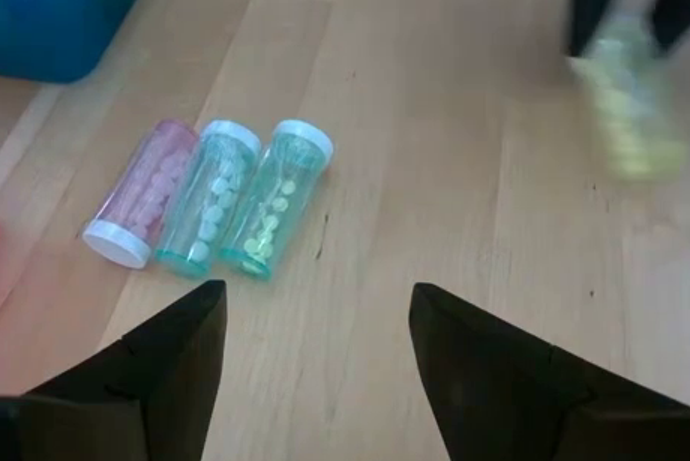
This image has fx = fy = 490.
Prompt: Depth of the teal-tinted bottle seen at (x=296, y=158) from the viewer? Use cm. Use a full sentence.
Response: The range from the camera to the teal-tinted bottle seen at (x=296, y=158) is 20.0 centimeters.

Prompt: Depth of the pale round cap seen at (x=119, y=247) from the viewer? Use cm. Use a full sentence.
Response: The range from the camera to the pale round cap seen at (x=119, y=247) is 18.9 centimeters.

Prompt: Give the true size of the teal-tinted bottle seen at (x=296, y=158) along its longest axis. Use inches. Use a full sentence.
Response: In the real world, the longest dimension of the teal-tinted bottle seen at (x=296, y=158) is about 2.6 inches.

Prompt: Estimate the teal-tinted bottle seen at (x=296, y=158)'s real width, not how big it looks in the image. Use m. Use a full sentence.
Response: The real width of the teal-tinted bottle seen at (x=296, y=158) is roughly 0.025 meters.

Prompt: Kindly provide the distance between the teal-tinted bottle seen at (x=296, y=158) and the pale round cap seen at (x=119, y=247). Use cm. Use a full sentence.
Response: A string stretched from the teal-tinted bottle seen at (x=296, y=158) to the pale round cap seen at (x=119, y=247) would measure 7.9 centimeters.

